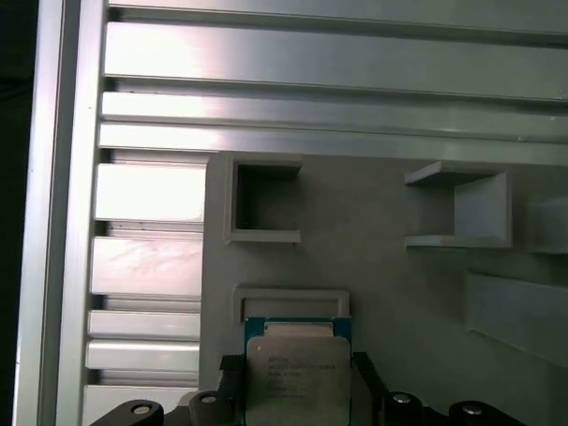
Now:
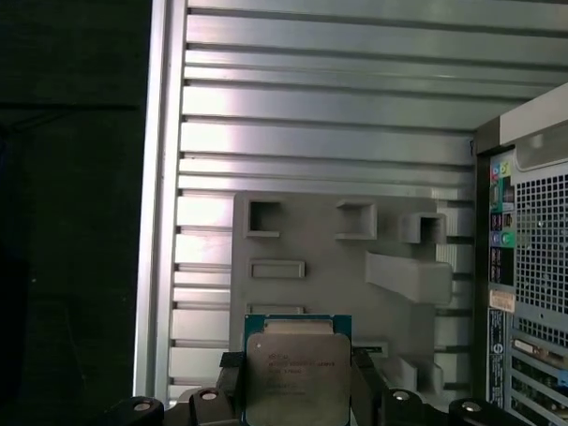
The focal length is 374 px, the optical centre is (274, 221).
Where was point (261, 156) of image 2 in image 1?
[258, 88]
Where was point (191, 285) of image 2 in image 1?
[123, 336]
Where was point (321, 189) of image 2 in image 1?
[376, 150]
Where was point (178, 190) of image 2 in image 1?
[100, 151]
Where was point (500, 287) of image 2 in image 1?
out of view
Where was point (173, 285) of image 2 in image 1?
[89, 335]
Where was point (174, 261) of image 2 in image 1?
[91, 289]
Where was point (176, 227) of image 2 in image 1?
[95, 222]
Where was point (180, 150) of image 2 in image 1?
[104, 74]
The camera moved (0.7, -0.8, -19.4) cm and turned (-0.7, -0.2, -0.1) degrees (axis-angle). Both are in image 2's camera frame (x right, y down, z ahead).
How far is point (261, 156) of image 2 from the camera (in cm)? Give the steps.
Match in image 1: (258, 88)
Lens distortion: small
Corrected for the turn = (258, 88) rotated by (0.7, 0.2, 0.1) degrees = (259, 83)
Disparity in y = 83 - 156 = -73 px
Pixels from centre = 83 - 221 = -138 px
Depth = (focal length * move down - pixels from centre * move ahead) / disparity = (374 * (-0.8) - (-138) * (-19.4)) / (-73) = (-299.2 - 2677.2) / (-73) = -2976.4 / (-73) = 40.8 cm
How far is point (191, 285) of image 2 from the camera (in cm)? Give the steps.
Match in image 1: (123, 336)
Lens distortion: small
Corrected for the turn = (123, 336) rotated by (0.7, 0.2, 0.1) degrees = (125, 331)
Disparity in x = 125 - 191 = -66 px
Pixels from centre = 125 - 274 = -149 px
Depth = (focal length * move right - pixels from centre * move ahead) / disparity = (374 * 0.7 - (-149) * (-19.4)) / (-66) = (261.8 - 2890.6) / (-66) = -2628.8 / (-66) = 39.8 cm
